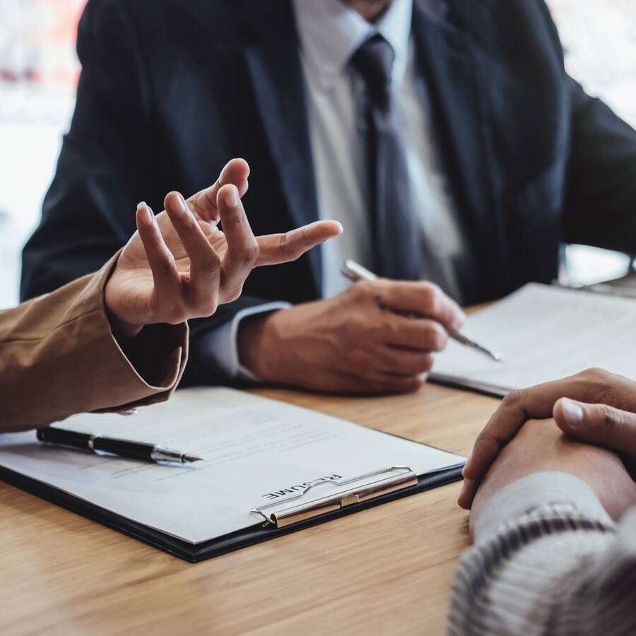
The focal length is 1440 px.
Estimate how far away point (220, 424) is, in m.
1.144
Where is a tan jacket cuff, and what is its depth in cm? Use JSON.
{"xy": [139, 356], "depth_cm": 109.6}
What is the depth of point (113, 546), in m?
0.933
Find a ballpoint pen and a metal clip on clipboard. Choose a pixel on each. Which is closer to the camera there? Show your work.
Ballpoint pen: at (114, 446), depth ≈ 106.5 cm
Metal clip on clipboard: at (338, 497), depth ≈ 96.5 cm
Compare the depths: 96.5 < 106.5
Closer to the camera: metal clip on clipboard
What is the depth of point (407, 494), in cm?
99.2
